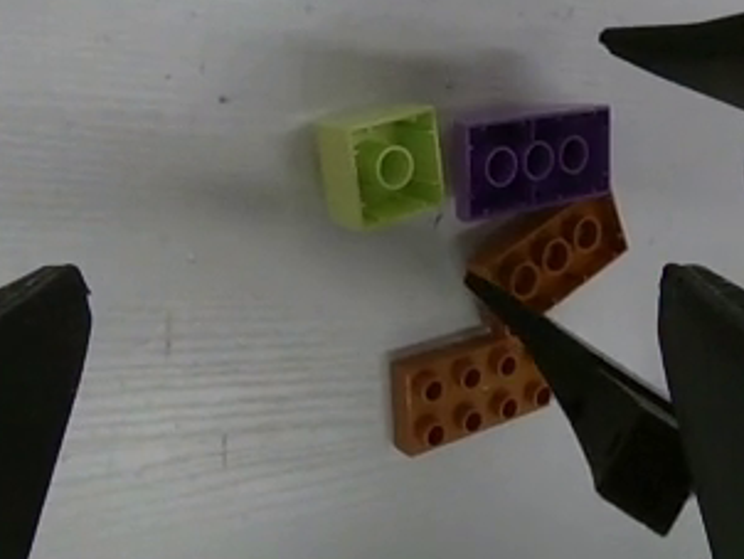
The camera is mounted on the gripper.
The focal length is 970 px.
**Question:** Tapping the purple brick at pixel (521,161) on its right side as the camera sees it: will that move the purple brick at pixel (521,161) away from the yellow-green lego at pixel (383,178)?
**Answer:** no

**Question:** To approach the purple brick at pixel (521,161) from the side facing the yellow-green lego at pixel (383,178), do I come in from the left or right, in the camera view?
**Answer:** left

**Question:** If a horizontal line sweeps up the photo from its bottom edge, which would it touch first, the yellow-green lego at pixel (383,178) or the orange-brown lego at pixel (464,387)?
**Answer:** the orange-brown lego

